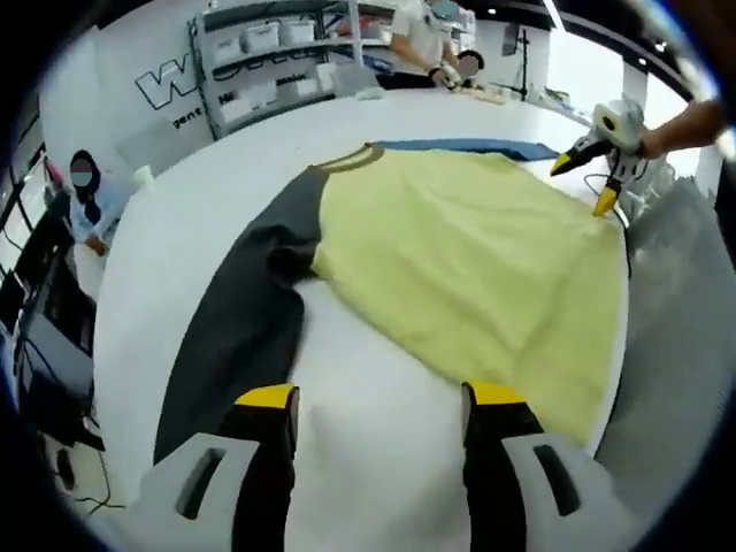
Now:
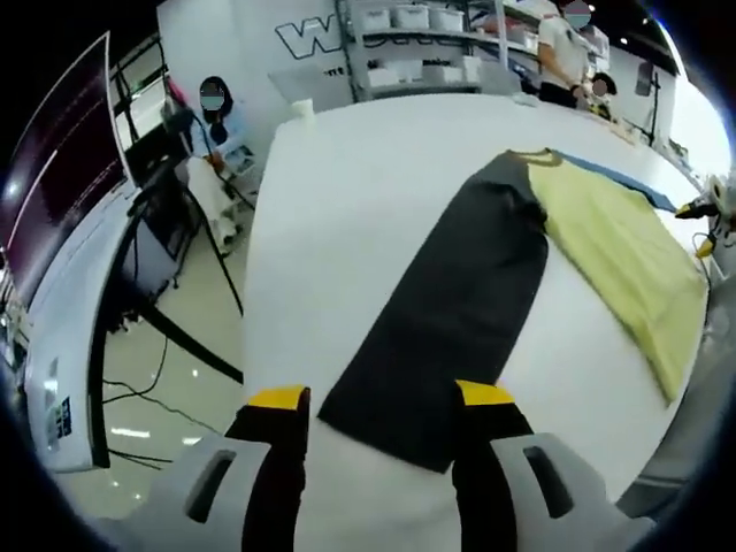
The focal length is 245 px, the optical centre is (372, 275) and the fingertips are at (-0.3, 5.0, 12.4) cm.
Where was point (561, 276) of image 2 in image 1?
[337, 336]
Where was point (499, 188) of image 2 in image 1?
[266, 234]
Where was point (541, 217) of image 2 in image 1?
[301, 263]
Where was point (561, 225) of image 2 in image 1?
[337, 258]
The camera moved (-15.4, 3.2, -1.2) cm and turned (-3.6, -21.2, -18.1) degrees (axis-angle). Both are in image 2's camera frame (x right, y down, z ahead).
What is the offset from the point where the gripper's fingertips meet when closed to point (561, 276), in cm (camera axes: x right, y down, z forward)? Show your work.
Match in image 1: (337, 336)
Lens distortion: too large to triangulate
Depth by eye ~ 18.1 cm
Right of the camera ~ 17.9 cm
Down from the camera ~ 0.1 cm
From the fingertips = (right, down, depth) - fingertips = (17.9, 0.1, 18.1) - (-0.3, 5.0, 12.4) = (18.2, -4.9, 5.7) cm
Between the fingers? no
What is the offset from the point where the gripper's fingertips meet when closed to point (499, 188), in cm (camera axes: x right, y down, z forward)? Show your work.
Match in image 1: (266, 234)
Lens distortion: too large to triangulate
Depth by eye ~ 26.5 cm
Right of the camera ~ 16.0 cm
Down from the camera ~ -11.1 cm
From the fingertips = (right, down, depth) - fingertips = (16.0, -11.1, 26.5) - (-0.3, 5.0, 12.4) = (16.3, -16.1, 14.1) cm
Between the fingers? no
